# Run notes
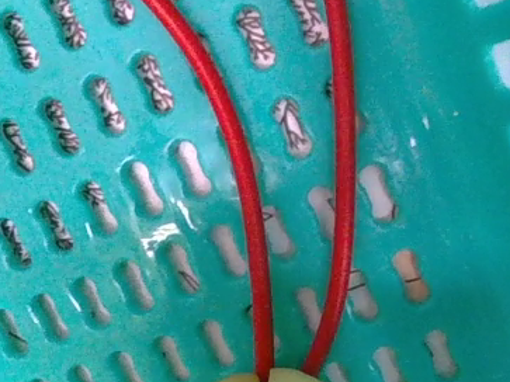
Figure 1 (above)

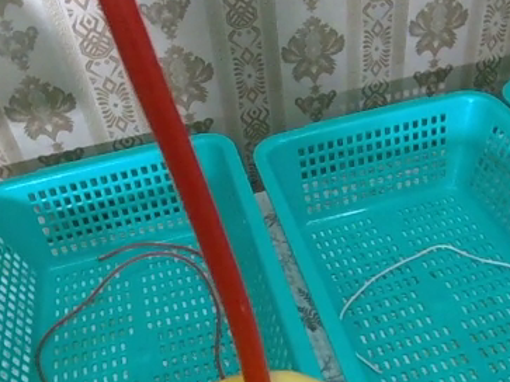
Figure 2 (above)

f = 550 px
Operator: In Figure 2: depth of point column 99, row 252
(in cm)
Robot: About 60 centimetres
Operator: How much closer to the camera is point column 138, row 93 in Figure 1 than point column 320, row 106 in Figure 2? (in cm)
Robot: 53 centimetres
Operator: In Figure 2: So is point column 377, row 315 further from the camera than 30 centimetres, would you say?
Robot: Yes
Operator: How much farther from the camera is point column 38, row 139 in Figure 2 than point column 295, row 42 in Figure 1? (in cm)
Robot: 48 centimetres
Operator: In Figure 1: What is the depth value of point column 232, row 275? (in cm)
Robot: About 10 centimetres
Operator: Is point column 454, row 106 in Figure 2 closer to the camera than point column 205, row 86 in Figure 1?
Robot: No
